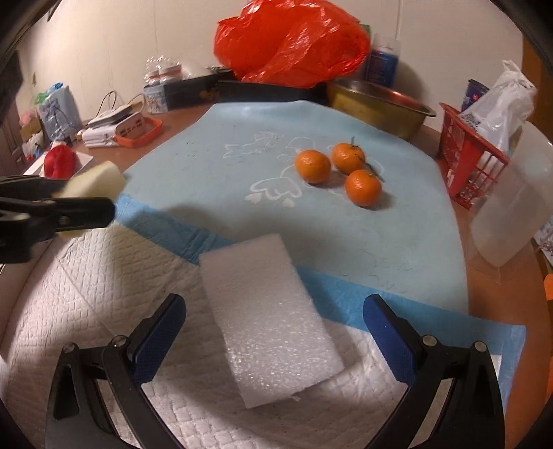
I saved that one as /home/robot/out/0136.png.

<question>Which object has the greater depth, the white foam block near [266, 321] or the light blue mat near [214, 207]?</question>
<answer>The light blue mat</answer>
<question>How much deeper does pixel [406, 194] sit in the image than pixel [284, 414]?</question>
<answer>Approx. 12.2 cm</answer>
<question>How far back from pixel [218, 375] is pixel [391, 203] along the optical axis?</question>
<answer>Approx. 9.7 cm</answer>
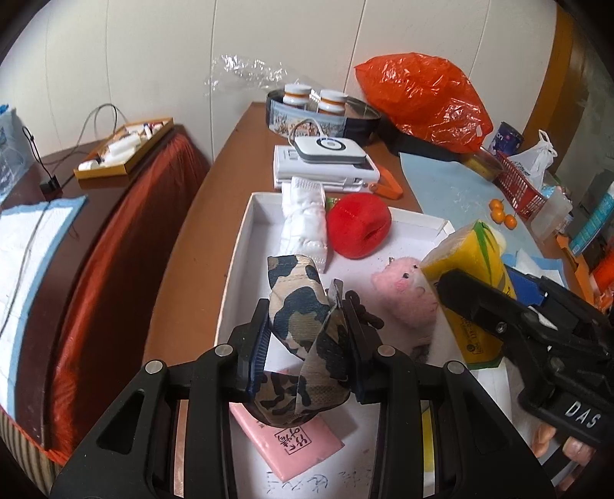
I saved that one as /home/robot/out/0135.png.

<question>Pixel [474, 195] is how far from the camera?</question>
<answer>Approx. 43.4 cm</answer>
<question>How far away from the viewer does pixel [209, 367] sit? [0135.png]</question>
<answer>Approx. 6.6 cm</answer>
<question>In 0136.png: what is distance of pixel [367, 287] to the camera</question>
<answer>Approx. 13.2 cm</answer>
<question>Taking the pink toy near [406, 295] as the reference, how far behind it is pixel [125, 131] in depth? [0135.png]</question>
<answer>Approx. 32.6 cm</answer>
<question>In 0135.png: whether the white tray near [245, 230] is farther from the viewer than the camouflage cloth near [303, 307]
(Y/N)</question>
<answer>Y</answer>
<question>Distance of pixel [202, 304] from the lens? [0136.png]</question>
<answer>Approx. 12.0 cm</answer>
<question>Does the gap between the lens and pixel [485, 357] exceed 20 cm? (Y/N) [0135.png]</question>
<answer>N</answer>
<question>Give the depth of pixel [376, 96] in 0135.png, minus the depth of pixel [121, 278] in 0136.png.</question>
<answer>30.1 cm</answer>
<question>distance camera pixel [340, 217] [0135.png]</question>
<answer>Approx. 21.7 cm</answer>
